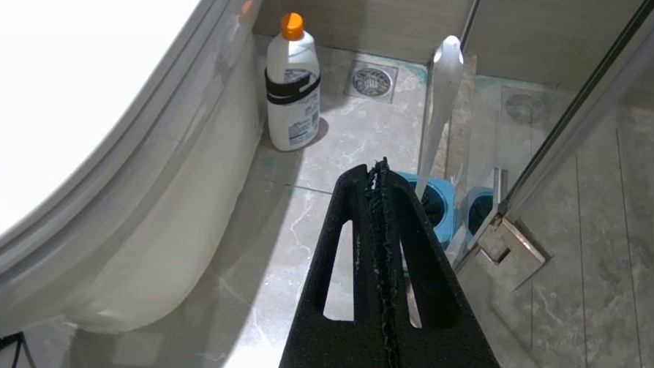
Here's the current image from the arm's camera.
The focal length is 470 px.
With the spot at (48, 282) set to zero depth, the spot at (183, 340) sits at 12.3 in.
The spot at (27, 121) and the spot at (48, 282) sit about 5.0 in from each other.
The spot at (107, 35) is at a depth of 15.6 in.
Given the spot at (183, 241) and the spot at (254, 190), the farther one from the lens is the spot at (254, 190).
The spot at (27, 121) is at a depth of 13.8 in.
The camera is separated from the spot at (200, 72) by 17.7 in.
